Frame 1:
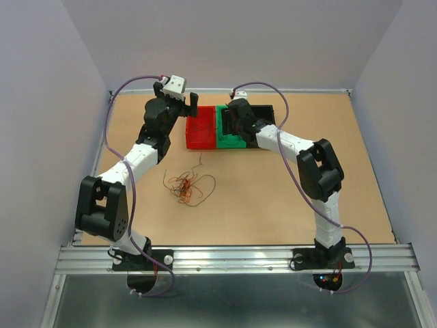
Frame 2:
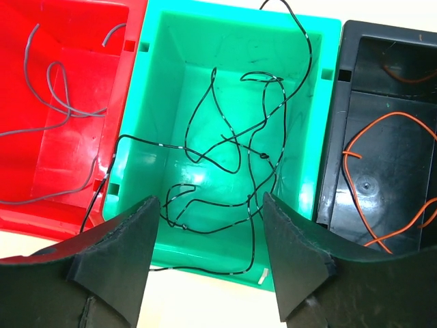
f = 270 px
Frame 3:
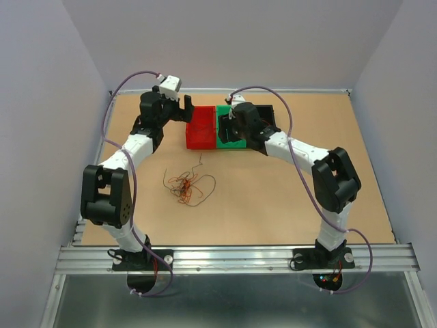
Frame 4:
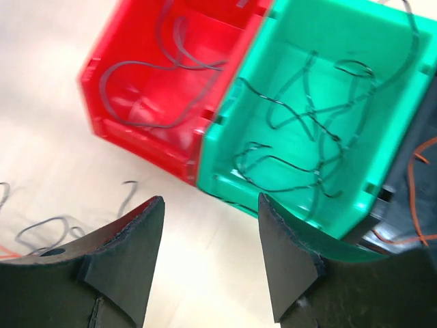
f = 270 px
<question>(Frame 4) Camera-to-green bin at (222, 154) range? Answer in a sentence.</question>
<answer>The camera is separated from the green bin at (222, 154) by 8.7 inches.</answer>
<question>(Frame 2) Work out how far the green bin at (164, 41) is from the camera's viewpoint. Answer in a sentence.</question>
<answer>The green bin at (164, 41) lies at roughly 7.1 inches from the camera.</answer>
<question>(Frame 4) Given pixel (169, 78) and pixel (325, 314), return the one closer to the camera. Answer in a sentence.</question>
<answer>Of pixel (169, 78) and pixel (325, 314), the lower depth value goes to pixel (325, 314).</answer>
